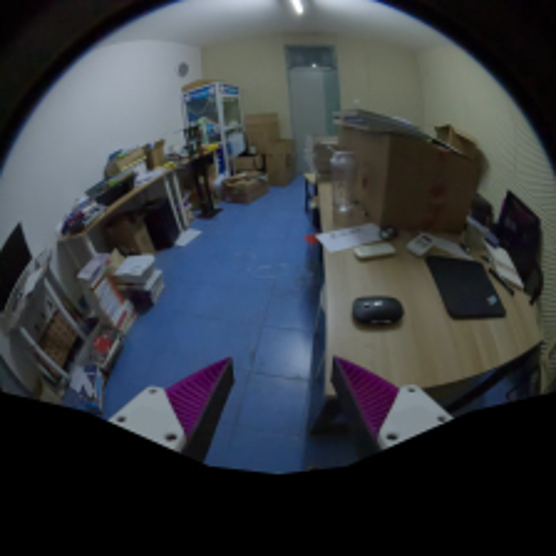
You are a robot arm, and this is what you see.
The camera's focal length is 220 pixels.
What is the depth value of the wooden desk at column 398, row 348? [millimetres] 322 millimetres
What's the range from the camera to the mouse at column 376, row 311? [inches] 14.1 inches
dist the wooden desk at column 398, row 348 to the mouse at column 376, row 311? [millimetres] 81 millimetres
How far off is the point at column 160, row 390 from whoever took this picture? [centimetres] 9.6 centimetres
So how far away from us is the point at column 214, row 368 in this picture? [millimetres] 136 millimetres
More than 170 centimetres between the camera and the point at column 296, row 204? yes
